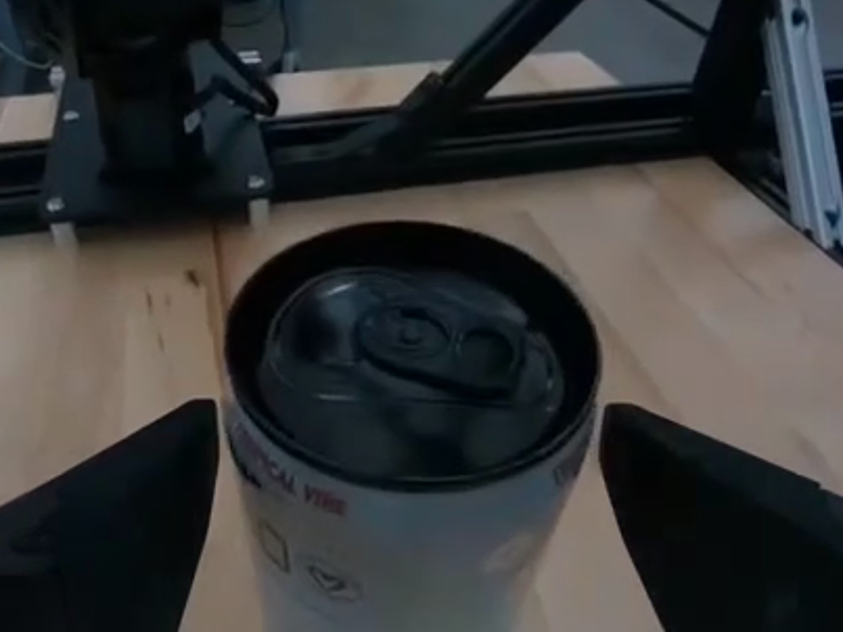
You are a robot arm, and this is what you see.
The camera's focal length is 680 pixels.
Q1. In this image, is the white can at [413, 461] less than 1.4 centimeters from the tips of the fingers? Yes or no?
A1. No.

